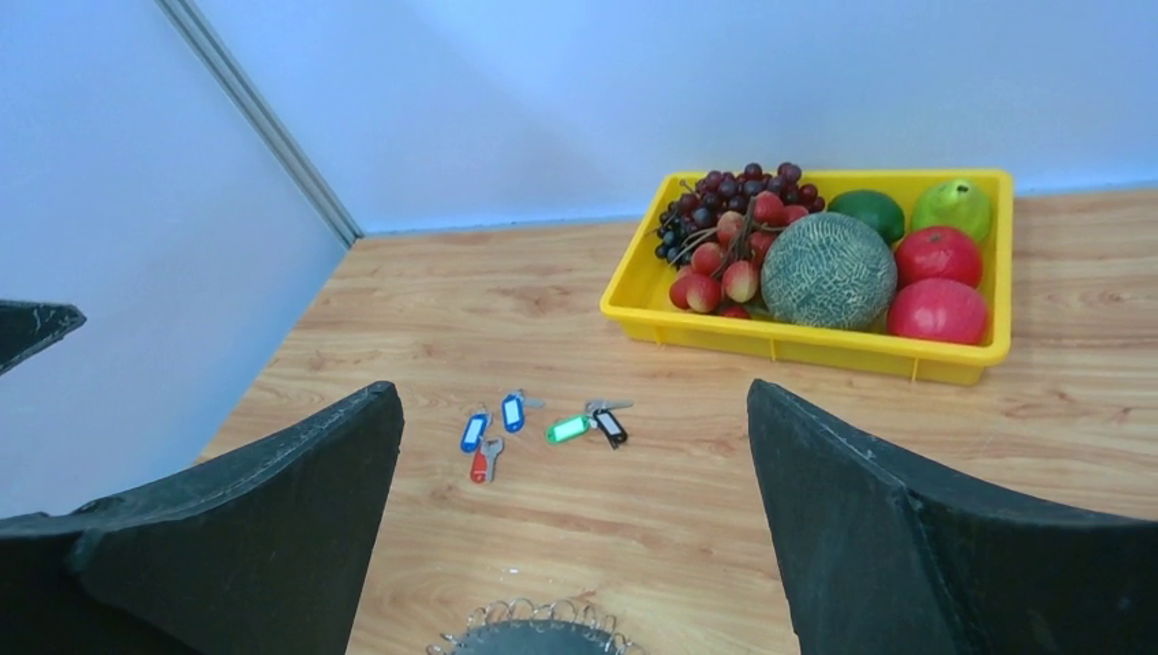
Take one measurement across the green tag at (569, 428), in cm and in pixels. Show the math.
Real span: about 4.8 cm
Edge pixels: (547, 436), (589, 422)
Apparent span = sqrt((589 - 547)^2 + (436 - 422)^2) = 44 px
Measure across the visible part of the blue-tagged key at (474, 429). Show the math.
Real span: about 5.3 cm
Edge pixels: (463, 452), (485, 409)
Apparent span = sqrt((485 - 463)^2 + (452 - 409)^2) = 48 px
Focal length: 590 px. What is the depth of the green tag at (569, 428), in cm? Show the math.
Distance = focal length * real span / apparent span = 590 * 4.8 / 44 = 64.4 cm
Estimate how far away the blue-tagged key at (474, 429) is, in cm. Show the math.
Distance = focal length * real span / apparent span = 590 * 5.3 / 48 = 65.1 cm
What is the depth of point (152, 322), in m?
0.781
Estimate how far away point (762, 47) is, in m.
0.625
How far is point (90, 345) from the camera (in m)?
0.717
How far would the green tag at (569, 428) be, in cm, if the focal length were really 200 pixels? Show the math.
Distance = focal length * real span / apparent span = 200 * 4.8 / 44 = 21.8 cm
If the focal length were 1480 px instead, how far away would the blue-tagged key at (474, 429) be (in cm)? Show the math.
Distance = focal length * real span / apparent span = 1480 * 5.3 / 48 = 163.4 cm
